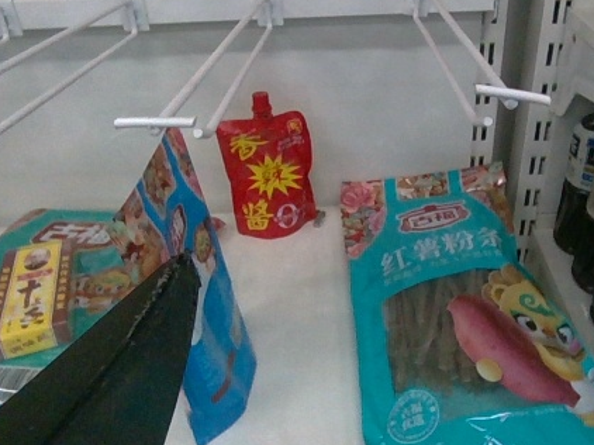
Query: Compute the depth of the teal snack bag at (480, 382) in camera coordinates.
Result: 16.9 inches
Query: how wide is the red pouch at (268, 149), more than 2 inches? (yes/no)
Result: yes
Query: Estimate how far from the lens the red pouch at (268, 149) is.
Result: 24.0 inches
